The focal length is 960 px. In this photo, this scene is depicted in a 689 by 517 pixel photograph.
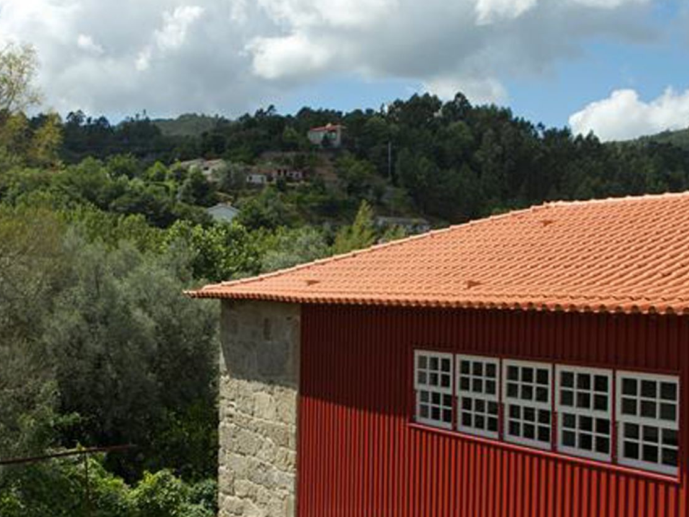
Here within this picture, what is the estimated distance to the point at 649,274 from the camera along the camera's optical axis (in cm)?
1042

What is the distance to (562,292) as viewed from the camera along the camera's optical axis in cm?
1033

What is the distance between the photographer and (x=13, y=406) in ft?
69.8

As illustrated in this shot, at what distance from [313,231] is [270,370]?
28.9 m

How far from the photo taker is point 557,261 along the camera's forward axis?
480 inches

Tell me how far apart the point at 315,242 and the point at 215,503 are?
20.5 m

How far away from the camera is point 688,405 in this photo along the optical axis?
912 centimetres

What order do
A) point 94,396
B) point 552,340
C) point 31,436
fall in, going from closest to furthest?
point 552,340, point 31,436, point 94,396

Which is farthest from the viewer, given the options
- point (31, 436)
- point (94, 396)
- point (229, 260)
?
point (229, 260)

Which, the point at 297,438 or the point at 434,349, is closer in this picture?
the point at 434,349

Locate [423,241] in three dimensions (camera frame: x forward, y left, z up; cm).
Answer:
(1662, -136, 29)

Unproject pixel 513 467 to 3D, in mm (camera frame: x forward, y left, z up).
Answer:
(11043, -1929, -2390)

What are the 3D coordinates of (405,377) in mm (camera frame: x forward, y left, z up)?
(12674, -802, -1559)

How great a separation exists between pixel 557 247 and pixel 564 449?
352cm

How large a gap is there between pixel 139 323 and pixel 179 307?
2558mm

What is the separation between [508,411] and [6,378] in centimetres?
1436

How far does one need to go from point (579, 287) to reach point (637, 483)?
214 cm

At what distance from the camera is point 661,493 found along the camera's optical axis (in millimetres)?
9401

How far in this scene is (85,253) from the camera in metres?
27.9

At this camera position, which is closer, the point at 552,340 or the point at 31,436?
the point at 552,340

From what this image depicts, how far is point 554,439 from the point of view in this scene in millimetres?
10591

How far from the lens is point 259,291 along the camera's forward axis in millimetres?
15240

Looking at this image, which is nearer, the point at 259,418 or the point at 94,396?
the point at 259,418
